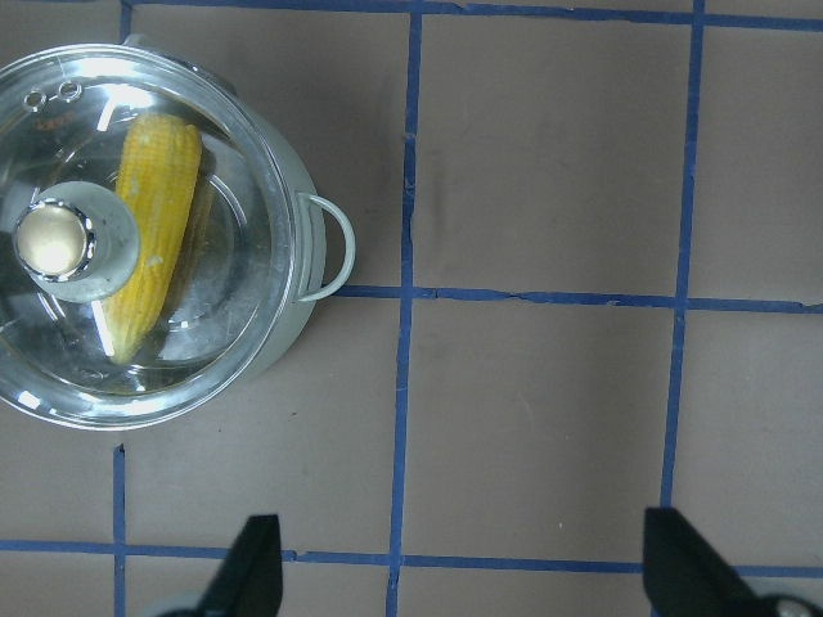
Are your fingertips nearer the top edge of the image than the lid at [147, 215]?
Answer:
no
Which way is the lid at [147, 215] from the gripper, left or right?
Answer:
left
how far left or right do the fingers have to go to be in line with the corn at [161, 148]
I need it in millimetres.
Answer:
187mm to the left
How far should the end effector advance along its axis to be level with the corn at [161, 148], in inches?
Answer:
roughly 10.4in
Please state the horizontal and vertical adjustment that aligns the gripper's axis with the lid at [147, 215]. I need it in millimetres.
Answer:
198mm to the left; 99mm up
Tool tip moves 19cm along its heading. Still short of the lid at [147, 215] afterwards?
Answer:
yes
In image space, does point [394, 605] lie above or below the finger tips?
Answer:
below
